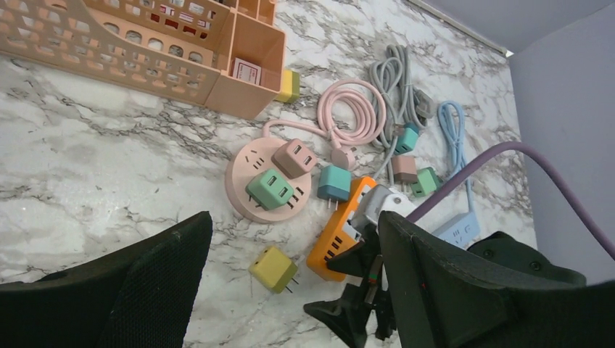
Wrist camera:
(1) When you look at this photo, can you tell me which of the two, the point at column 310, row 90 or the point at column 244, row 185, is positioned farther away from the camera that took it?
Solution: point at column 310, row 90
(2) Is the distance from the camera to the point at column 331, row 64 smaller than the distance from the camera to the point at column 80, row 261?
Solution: no
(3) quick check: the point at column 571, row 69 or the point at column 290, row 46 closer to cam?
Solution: point at column 290, row 46
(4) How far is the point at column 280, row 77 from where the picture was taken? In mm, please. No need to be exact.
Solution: 362
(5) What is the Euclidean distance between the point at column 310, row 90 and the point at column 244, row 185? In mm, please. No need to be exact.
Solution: 201
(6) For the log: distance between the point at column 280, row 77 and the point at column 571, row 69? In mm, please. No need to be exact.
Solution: 809
